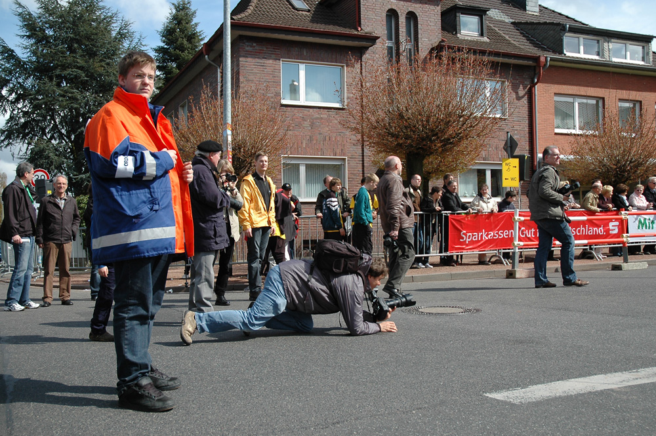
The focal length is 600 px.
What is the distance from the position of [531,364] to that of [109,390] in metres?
3.00

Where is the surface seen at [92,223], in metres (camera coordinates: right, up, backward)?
(-1.49, -0.03, -3.76)

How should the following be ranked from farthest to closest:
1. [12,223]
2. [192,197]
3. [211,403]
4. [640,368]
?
[12,223]
[192,197]
[640,368]
[211,403]

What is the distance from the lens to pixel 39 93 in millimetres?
35281

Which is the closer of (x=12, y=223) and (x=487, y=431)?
(x=487, y=431)

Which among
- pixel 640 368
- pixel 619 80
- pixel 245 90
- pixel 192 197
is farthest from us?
pixel 619 80

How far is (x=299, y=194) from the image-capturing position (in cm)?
2059

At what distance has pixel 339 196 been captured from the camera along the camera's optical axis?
12.6 m

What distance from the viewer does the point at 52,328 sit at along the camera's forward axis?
21.6 feet

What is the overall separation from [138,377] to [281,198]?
273 inches

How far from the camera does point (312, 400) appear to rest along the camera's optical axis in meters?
3.62

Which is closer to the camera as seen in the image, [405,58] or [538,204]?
[538,204]

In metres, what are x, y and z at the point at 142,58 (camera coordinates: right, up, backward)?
(-1.15, 0.99, -3.71)

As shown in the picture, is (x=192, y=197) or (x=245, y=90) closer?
(x=192, y=197)

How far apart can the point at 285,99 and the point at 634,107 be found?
16.2m

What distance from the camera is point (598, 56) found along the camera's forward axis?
87.6ft

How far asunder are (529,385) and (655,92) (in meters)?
27.8

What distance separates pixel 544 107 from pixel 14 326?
22.3 meters

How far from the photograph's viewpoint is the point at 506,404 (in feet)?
11.4

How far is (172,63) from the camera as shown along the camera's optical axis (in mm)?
45812

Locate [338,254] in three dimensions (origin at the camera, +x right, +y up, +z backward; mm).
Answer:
(90, -318, -5250)

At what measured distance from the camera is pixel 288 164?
20250mm

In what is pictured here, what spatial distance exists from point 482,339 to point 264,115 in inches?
518
